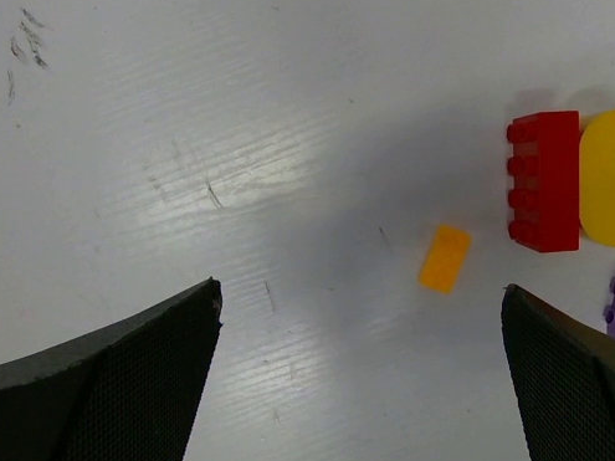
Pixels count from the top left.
Which of the red brick at (544,180) or the small orange brick at (444,257) has the larger y coordinate if y increases downward in the image? -> the small orange brick
If the picture loses rows of pixels from its bottom, does the small orange brick at (444,257) outlast the red brick at (544,180)? -> no
If you kept only the pixel columns with index above width / 2, would the red brick at (544,180) still be visible? -> yes
After rotating the image 360 degrees, is the red brick at (544,180) on the right or left of the small orange brick at (444,257)? -> right
Would lifting the small orange brick at (444,257) straight up in the picture leave it on the left side of the image? -> no
